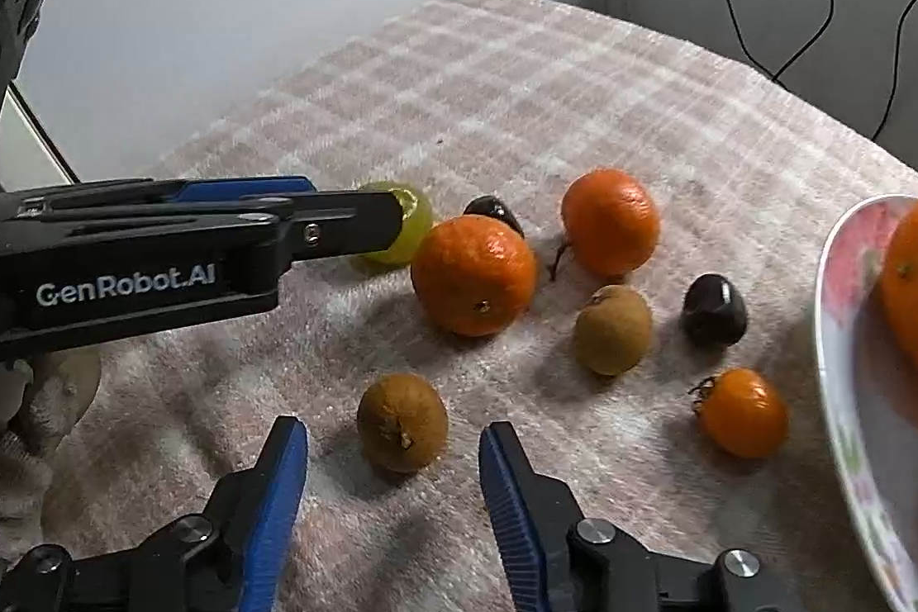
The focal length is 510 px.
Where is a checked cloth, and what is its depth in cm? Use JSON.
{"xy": [550, 81], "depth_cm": 25.3}
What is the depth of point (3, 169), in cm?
24.1
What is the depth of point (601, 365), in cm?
14.2
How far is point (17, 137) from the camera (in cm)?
23.8
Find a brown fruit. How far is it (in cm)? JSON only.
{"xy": [401, 421], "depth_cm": 13.2}
